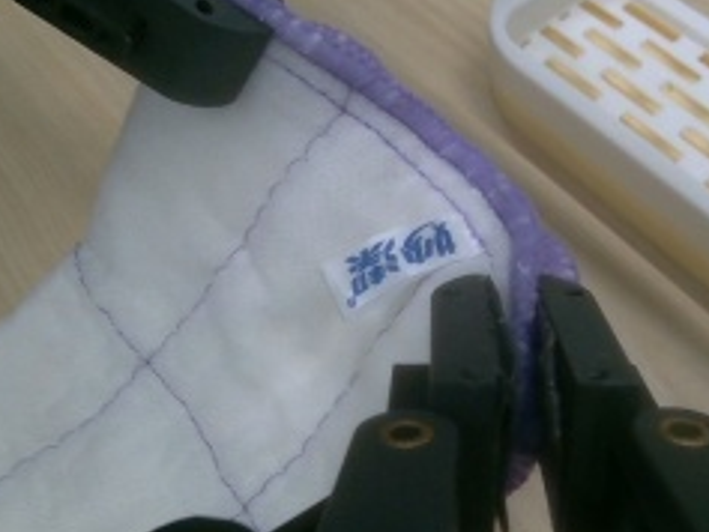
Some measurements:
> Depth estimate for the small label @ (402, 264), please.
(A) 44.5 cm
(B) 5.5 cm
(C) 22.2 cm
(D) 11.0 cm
D
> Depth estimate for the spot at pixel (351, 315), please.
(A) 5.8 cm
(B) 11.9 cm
B
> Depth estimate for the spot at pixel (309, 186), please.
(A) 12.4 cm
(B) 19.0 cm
A
